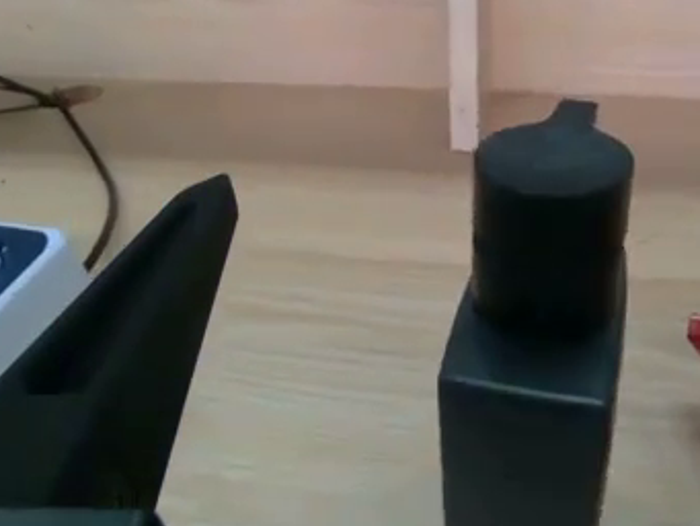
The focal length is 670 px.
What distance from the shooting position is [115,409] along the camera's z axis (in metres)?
0.08

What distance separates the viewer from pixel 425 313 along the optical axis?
1.007 ft

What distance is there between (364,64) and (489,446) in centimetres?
43.3

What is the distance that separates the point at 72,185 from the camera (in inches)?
17.72

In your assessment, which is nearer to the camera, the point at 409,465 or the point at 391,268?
the point at 409,465

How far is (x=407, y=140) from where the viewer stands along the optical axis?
449mm

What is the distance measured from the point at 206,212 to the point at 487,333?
0.191ft

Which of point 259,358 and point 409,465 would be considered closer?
point 409,465

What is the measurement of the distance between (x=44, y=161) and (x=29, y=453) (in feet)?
1.49

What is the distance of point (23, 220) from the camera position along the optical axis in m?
0.42

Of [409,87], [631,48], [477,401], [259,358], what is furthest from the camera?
[409,87]

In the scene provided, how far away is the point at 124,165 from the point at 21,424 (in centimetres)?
41.3

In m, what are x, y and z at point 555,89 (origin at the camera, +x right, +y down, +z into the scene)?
(0.149, -0.126, 0.467)

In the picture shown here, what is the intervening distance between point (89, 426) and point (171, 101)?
50.4cm

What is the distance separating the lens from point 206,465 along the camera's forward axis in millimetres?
253

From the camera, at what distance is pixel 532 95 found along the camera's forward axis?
1.546ft

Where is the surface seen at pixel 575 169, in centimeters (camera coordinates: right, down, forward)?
(4.0, -1.7, 11.5)

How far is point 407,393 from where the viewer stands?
268 mm

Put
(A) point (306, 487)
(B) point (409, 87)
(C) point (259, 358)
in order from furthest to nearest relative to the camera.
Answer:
(B) point (409, 87) → (C) point (259, 358) → (A) point (306, 487)

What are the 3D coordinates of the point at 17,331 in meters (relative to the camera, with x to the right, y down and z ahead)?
(-0.109, 0.022, 0.242)

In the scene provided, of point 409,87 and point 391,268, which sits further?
point 409,87

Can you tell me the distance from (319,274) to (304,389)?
7.8 cm

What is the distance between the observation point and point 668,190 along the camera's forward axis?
1.202ft
